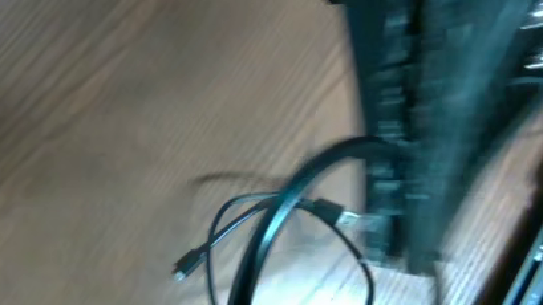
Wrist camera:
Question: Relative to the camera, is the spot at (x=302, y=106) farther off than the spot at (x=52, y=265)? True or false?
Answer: True

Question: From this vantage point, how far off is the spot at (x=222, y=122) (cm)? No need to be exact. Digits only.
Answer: 38

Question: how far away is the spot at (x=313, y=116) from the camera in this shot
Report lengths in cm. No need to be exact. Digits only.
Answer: 39

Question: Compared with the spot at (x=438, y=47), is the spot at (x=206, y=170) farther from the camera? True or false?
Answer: True

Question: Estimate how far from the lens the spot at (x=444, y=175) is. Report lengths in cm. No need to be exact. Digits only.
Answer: 10

